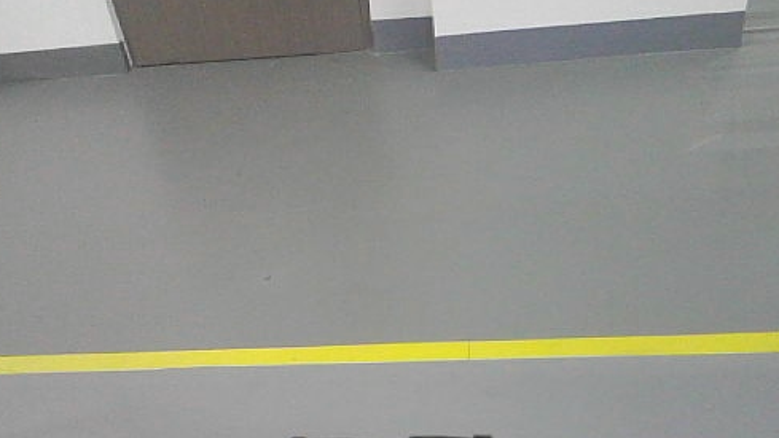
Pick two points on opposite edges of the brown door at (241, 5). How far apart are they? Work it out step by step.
True size ≈ 93.8 cm
Opposite edges: (113, 5), (368, 5)
Size in pixels = 368 - 113 = 255 px
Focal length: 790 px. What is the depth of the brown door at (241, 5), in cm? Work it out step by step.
Distance = focal length × true size / size in pixels = 790 × 93.8 / 255 = 290.6 cm
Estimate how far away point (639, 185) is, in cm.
190.9
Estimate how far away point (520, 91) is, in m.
2.434
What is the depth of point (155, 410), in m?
1.477
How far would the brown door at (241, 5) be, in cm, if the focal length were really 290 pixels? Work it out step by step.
Distance = focal length × true size / size in pixels = 290 × 93.8 / 255 = 106.7 cm
